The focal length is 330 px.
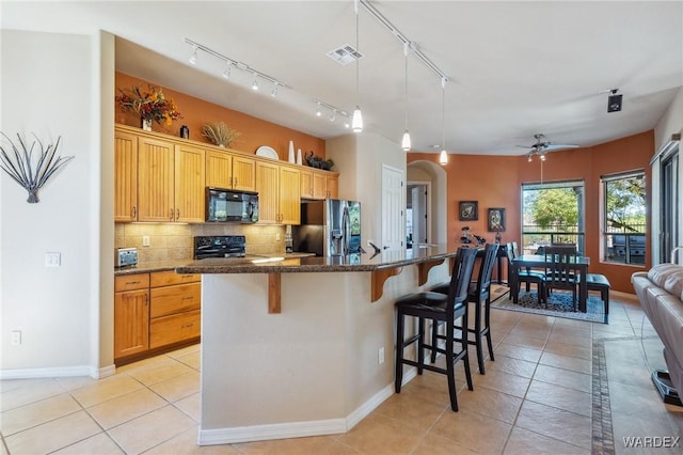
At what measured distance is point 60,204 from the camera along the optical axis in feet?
9.43

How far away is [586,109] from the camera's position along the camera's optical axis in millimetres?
4531

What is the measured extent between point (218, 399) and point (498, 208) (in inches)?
277

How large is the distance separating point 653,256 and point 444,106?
4.19m

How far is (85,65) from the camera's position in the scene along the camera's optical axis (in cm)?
294

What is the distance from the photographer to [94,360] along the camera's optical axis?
9.39ft

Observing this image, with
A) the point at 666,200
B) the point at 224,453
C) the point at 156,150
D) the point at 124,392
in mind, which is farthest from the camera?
the point at 666,200

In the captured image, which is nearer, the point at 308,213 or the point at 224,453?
the point at 224,453

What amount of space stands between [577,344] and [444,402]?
2.18 metres

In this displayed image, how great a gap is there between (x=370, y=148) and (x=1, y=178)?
4508 millimetres

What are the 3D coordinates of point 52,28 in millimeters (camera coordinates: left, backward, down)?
(2439, -2824, -1682)

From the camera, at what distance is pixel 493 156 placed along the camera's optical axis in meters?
7.47

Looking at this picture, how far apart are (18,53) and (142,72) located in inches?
36.7

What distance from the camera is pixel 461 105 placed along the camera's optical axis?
4383mm

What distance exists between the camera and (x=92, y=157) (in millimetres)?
2910

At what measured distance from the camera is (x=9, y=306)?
9.21ft

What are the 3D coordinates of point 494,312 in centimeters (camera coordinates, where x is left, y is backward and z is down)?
(-229, -501, 127)

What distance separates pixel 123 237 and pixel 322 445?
288 centimetres

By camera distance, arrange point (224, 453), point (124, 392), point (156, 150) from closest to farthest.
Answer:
point (224, 453)
point (124, 392)
point (156, 150)

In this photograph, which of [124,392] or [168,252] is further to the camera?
[168,252]

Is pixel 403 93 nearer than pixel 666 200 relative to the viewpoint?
Yes

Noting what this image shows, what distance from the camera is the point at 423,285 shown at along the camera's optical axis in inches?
124

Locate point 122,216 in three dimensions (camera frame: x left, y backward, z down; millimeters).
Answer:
(2089, -3184, -107)
